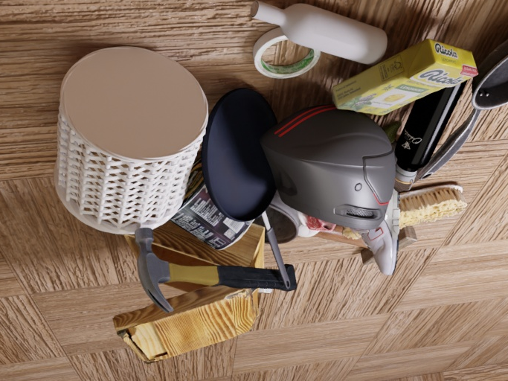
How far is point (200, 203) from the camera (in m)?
1.04
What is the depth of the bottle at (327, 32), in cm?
90.0
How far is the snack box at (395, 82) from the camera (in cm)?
98.0
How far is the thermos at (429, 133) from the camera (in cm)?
109.9
